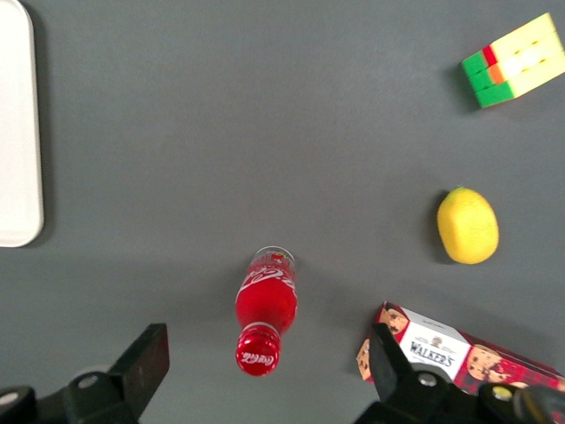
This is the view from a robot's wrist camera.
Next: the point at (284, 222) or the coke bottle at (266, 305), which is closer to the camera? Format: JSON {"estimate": "coke bottle at (266, 305)"}
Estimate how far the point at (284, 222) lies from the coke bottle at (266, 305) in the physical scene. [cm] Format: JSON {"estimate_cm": 14.0}
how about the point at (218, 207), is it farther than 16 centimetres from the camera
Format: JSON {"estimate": true}
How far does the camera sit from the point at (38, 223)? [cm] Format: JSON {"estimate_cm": 38.5}
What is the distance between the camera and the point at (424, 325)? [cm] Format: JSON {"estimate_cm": 37.4}
